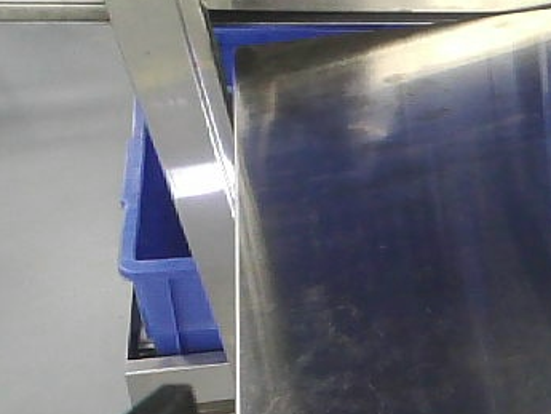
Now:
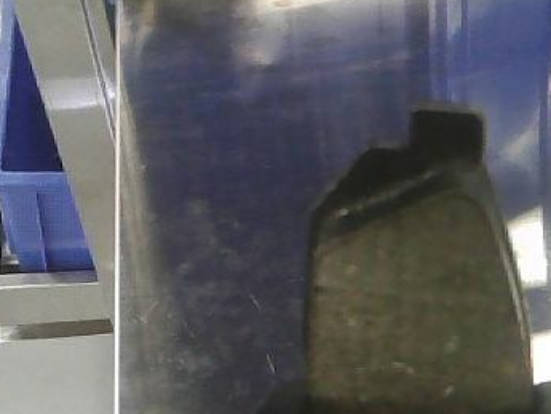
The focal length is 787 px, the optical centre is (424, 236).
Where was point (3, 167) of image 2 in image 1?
[138, 255]
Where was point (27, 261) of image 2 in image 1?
[162, 344]
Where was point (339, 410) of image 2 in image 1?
moved
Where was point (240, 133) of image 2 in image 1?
[355, 214]
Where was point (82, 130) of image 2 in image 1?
[206, 217]
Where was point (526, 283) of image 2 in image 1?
out of view
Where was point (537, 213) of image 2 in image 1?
out of view
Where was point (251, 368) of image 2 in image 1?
out of view
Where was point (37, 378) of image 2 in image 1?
out of view
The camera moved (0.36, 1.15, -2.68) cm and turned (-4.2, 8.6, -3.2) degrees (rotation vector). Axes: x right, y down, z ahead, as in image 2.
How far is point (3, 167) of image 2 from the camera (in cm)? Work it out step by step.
Same point in image 1: (138, 255)
Lens distortion: small
Without the rotation = (138, 255) rotated by (4.2, -8.6, 3.2) degrees = (-4, 176)
Parallax in y = 176 - 167 = 9 px, too small to triangulate
Depth ~ 84.6 cm
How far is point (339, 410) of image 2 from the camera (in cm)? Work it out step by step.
Same point in image 1: it moved, so can't triangulate
Depth ~ 11.0 cm
